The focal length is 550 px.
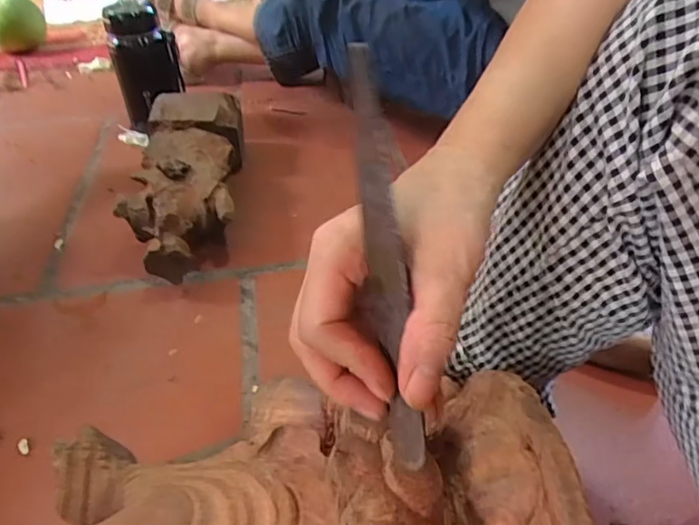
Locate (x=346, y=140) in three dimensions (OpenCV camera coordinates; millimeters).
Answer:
(-5, -210, 946)

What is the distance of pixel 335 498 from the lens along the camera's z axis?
25.2cm

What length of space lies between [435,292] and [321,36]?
2.201 feet

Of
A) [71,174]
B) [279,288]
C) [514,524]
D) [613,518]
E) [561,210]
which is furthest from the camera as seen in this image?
[71,174]

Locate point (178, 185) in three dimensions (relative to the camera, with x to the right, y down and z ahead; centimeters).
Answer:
(-22.0, -10.0, 70.6)

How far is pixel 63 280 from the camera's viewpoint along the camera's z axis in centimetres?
70.7

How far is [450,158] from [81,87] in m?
1.113

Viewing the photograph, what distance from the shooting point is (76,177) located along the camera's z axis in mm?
896

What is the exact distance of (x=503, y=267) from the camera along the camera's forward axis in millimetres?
342

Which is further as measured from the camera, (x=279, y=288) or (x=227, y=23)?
(x=227, y=23)

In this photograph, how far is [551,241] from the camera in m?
0.304

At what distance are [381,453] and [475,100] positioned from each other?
0.179 metres

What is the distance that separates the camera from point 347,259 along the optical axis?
0.228 metres

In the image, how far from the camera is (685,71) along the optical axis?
0.228m

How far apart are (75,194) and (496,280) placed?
0.745 meters

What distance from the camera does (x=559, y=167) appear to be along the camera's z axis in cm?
29.6

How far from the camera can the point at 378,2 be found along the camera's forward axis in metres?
0.811

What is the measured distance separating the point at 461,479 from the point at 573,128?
19.3 cm

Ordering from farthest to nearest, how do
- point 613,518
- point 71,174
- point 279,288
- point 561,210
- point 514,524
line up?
point 71,174 > point 279,288 > point 613,518 > point 561,210 > point 514,524

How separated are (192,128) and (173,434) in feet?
1.501

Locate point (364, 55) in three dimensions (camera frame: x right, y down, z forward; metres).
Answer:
(0.022, -0.300, 0.796)

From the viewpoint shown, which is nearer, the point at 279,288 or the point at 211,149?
the point at 279,288

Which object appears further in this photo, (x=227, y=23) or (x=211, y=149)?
(x=227, y=23)
